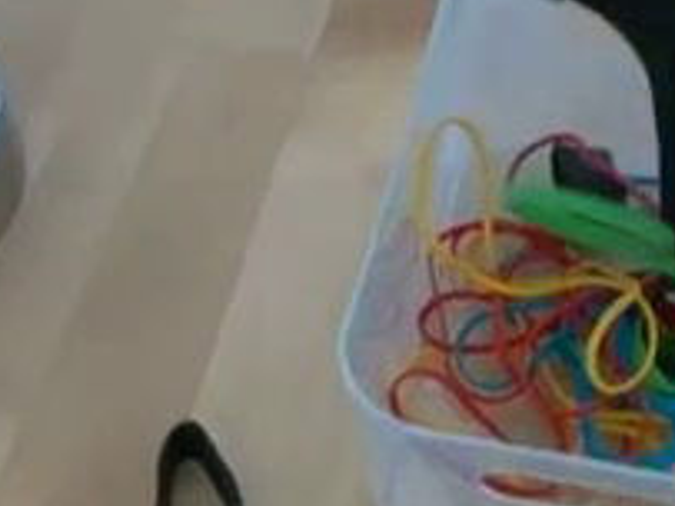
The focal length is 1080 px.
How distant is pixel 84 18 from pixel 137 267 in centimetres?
13.7

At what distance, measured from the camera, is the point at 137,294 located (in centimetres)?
38.2

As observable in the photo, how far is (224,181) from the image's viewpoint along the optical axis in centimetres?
41.7

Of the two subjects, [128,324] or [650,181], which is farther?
[650,181]

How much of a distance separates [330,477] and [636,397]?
9.9cm

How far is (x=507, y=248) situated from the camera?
0.384m

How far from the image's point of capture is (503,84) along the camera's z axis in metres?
0.453

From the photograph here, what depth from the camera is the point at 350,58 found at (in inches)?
18.27

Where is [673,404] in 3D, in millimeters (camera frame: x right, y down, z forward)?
(104, 46, 321)

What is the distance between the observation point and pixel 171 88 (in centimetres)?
45.1

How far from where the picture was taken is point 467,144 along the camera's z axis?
1.410 feet

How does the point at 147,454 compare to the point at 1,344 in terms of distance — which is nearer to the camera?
the point at 147,454

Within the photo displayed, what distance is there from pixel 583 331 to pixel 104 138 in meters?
0.199

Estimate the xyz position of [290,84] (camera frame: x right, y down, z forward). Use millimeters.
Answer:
(-16, -66, 453)

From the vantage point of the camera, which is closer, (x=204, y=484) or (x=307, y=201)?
(x=204, y=484)

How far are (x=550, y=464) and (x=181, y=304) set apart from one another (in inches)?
6.66

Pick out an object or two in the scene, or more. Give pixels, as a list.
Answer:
- small clear plastic bin (447,424)

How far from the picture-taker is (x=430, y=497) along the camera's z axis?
0.288m
